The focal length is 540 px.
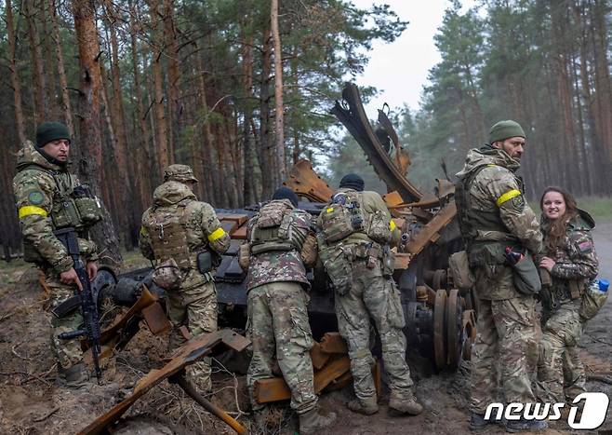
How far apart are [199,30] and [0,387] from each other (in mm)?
13520

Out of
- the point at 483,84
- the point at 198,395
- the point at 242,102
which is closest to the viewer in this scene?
the point at 198,395

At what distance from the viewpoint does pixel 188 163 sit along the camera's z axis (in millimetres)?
19984

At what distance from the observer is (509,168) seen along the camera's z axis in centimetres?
436

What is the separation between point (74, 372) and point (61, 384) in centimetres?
15

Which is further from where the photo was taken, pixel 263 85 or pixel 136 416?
pixel 263 85

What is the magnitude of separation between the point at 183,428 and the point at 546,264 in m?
3.18

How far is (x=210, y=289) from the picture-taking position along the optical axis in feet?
16.6

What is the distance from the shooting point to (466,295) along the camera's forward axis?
23.5 feet

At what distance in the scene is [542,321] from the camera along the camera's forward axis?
496 cm

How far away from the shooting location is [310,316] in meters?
5.53

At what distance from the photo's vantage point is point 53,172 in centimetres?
446

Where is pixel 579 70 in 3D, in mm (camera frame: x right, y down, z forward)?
(14913, -8001, 29344)

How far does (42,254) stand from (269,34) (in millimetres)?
13012

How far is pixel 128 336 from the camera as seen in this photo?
5.56 meters

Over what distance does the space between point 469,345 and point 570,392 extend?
4.61 feet

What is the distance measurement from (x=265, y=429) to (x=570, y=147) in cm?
3018

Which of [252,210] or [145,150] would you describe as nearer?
[252,210]

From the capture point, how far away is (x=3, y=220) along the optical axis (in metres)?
18.7

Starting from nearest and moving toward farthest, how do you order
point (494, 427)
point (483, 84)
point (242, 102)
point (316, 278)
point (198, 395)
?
point (198, 395)
point (494, 427)
point (316, 278)
point (242, 102)
point (483, 84)

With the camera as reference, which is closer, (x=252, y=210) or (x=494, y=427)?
(x=494, y=427)

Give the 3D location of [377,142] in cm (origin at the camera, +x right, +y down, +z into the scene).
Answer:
(107, -114, 814)

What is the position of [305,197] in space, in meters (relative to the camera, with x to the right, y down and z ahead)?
(-0.01, -0.29, 7.54)
